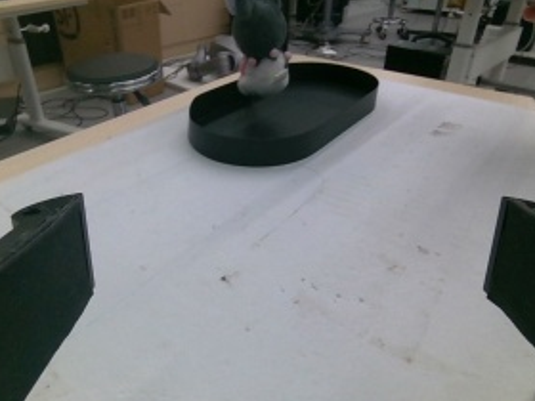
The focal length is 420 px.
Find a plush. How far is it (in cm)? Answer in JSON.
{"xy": [258, 21], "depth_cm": 43.1}
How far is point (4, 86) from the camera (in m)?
2.263
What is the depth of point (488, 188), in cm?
37.5
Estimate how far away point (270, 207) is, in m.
0.348
